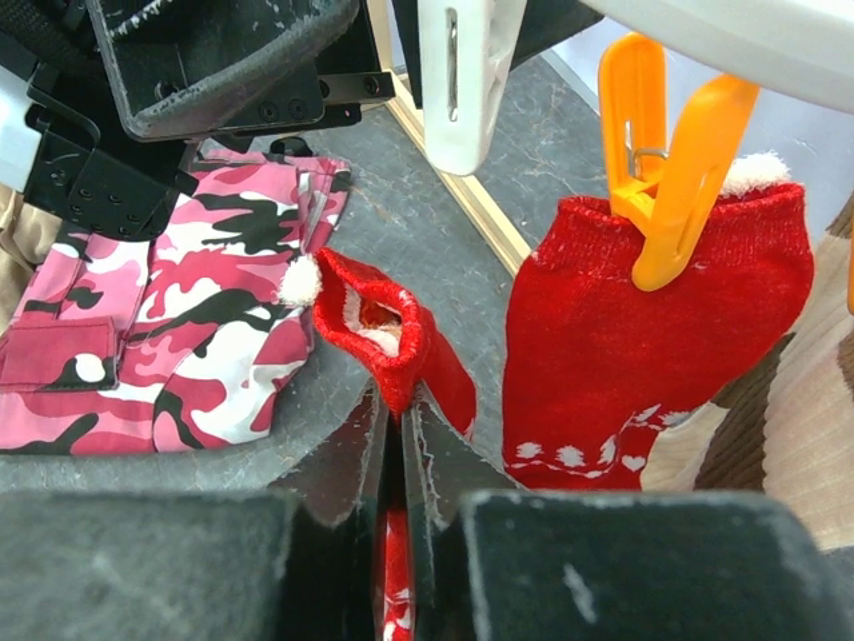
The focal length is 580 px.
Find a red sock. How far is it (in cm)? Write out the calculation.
Position in the image: (623, 353)
Edges: (507, 336), (779, 336)
Size in pixels = 779 − 507 = 272 px
True size ≈ 7.6 cm
Depth = focal length × true size ÷ size in pixels = 580 × 7.6 ÷ 272 = 16.2 cm
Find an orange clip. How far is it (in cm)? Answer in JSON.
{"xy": [666, 186], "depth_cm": 12.0}
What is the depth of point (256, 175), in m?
0.565
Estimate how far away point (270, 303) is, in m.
0.509
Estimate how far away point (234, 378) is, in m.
0.450
